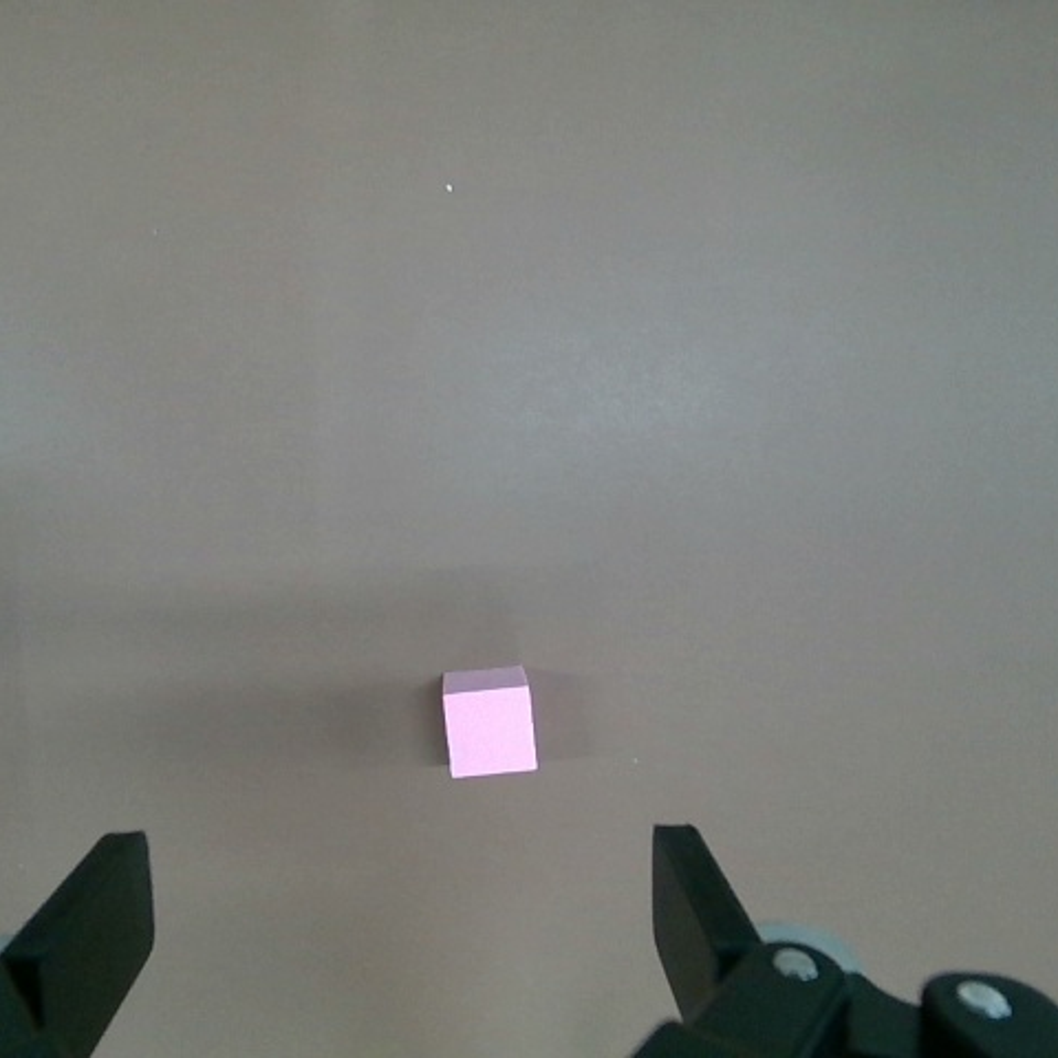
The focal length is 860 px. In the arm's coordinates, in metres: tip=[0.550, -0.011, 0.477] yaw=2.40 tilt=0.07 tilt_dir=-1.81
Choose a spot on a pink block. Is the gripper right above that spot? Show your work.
Pink block: pixel (486, 699)
Spot straight below the gripper: (460, 576)
Offset right in the picture ≈ 0.018 m
Offset up in the picture ≈ -0.081 m
Picture right, in the arm's axes = (cos(yaw), sin(yaw)) = (cos(2.40), sin(2.40)) = (-0.737, 0.675)
Picture up, in the arm's axes = (-sin(yaw), cos(yaw)) = (-0.675, -0.737)
Move = offset right × picture right + offset up × picture up = 0.018 × (-0.737, 0.675) + (-0.081) × (-0.675, -0.737) = (0.041, 0.072) m
Goal = tip + move = (0.550, -0.011) + (0.041, 0.072) = (0.591, 0.061) m
Distance to move = √(0.041² + 0.072²) = 0.083 m
Lined up (within 0.02 m)? 0.083 ≥ 0.02, so no
